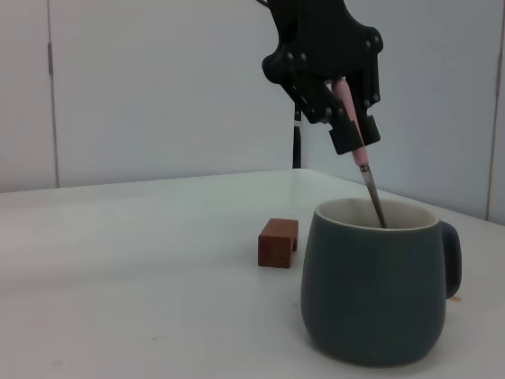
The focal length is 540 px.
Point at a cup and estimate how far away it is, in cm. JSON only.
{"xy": [377, 284], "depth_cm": 31.9}
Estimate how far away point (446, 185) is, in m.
0.735
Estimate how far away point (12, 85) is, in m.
0.778
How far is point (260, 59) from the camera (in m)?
0.941
